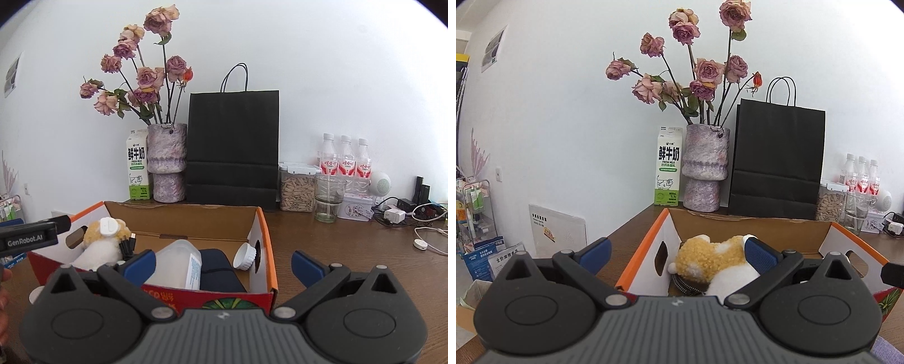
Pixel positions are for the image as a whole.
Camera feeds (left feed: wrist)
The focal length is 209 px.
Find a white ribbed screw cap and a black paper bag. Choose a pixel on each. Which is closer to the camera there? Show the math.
White ribbed screw cap: pixel (245, 256), depth ≈ 28.3 cm
Black paper bag: pixel (233, 148), depth ≈ 54.3 cm
Comparison: 28.3 < 54.3
Closer to the camera: white ribbed screw cap
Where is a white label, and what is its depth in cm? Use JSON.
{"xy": [193, 273], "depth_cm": 21.0}
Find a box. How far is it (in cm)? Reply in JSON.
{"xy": [182, 208], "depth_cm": 38.6}
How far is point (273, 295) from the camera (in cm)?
16.6
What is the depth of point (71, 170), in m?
0.83
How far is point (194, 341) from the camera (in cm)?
4.4
